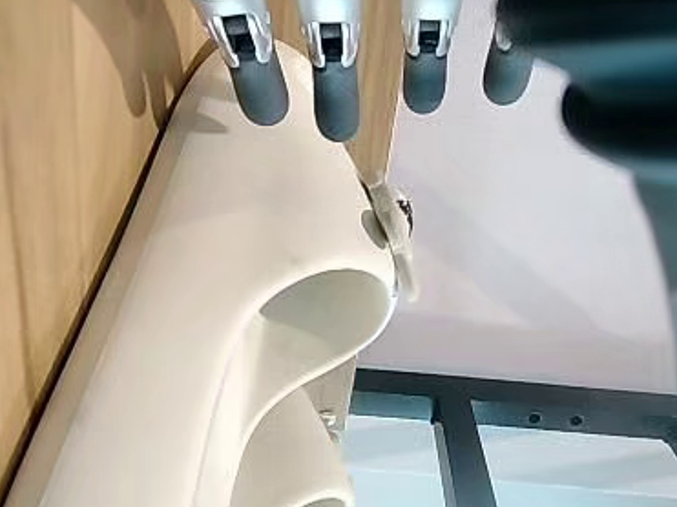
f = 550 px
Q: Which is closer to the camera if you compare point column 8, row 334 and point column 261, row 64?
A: Point column 8, row 334
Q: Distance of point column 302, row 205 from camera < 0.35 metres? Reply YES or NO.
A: YES
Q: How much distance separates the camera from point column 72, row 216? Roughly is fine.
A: 0.12 metres
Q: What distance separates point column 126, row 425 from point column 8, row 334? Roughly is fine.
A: 0.03 metres
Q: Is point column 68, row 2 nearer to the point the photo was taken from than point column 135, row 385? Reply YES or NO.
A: YES
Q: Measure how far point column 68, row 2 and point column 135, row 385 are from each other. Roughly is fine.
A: 0.07 metres
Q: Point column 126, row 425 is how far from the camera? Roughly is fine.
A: 0.11 metres
